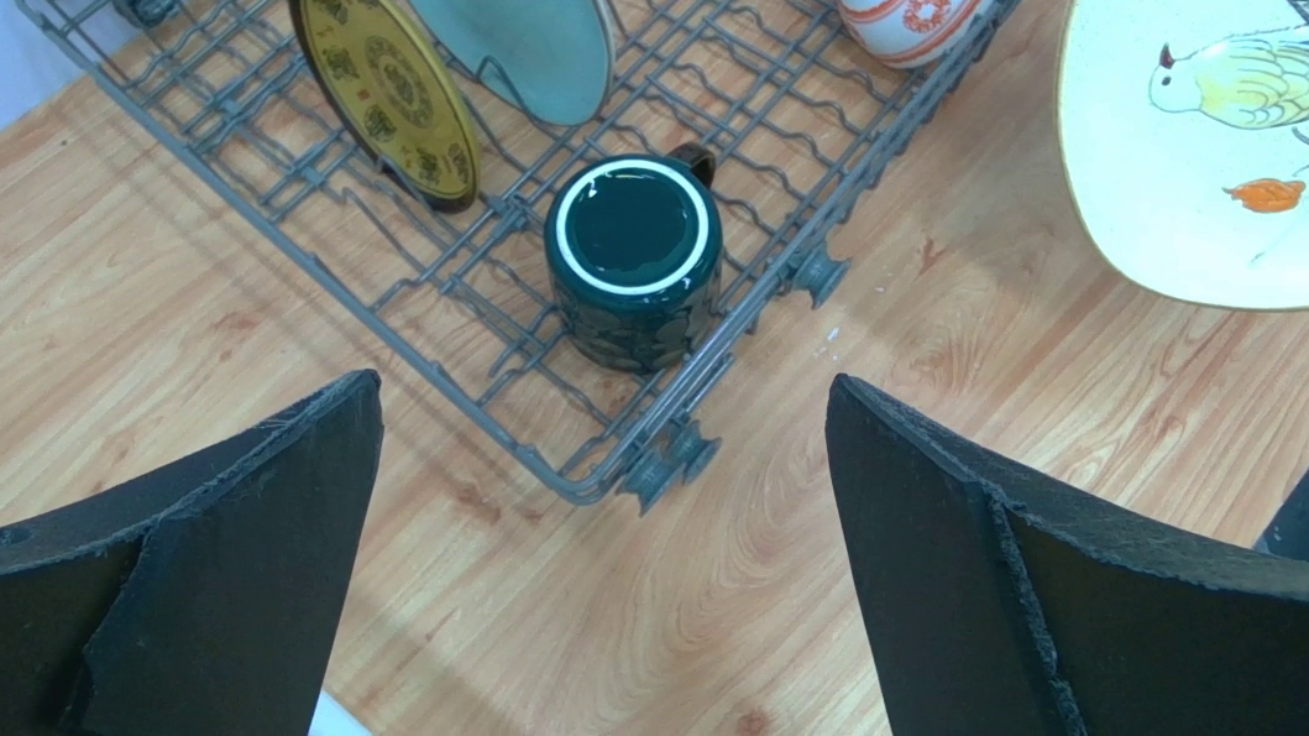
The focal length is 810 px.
Quick check: width of the dark teal mug near (631, 233)? -> 3.1 inches
Check the length of the dark teal mug near (631, 233). -> 4.5 inches
As seen in the photo, which lies farther from the camera: the yellow patterned plate near (373, 59) or the cream bird plate near (1224, 38)? -> The yellow patterned plate
